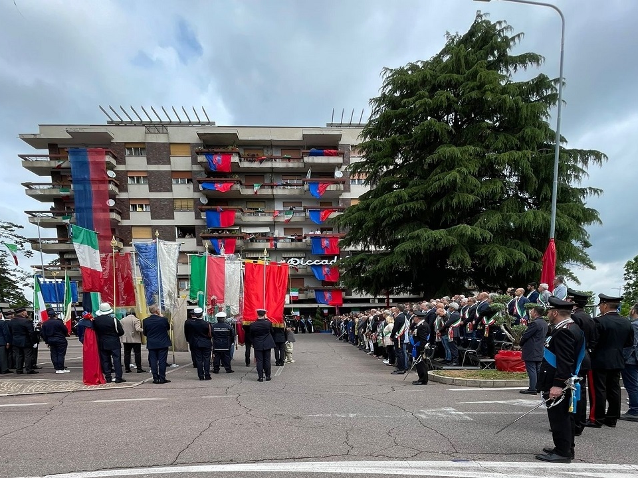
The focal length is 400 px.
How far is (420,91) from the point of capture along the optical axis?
71.1 feet

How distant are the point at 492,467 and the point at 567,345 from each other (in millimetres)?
1539

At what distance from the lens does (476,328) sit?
429 inches

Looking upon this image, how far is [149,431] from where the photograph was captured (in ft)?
18.1

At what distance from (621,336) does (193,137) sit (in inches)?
1588

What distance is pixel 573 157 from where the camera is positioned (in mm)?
21206

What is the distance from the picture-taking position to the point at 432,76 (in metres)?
22.1

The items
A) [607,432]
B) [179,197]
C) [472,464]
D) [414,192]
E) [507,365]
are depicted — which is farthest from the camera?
[179,197]

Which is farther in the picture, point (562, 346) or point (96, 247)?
point (96, 247)

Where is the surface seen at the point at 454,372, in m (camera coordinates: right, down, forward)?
(3.32, 3.26, 9.72)

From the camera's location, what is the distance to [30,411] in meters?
6.97

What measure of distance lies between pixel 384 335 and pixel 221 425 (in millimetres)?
9092

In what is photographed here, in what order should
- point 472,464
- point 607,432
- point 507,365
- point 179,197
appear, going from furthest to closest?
point 179,197
point 507,365
point 607,432
point 472,464

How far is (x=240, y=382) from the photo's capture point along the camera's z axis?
957 cm

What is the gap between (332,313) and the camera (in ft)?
138

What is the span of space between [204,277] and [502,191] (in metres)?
16.2

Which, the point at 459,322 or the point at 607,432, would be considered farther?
the point at 459,322

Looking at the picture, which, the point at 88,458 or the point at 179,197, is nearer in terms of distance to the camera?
the point at 88,458

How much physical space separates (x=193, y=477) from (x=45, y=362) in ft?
45.1

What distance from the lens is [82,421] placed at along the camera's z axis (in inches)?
242

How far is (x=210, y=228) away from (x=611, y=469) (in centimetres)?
3757

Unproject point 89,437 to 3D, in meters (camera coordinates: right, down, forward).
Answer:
(-3.02, 2.61, 5.35)

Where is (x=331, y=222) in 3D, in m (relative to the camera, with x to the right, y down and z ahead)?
(0.87, -1.13, 26.74)
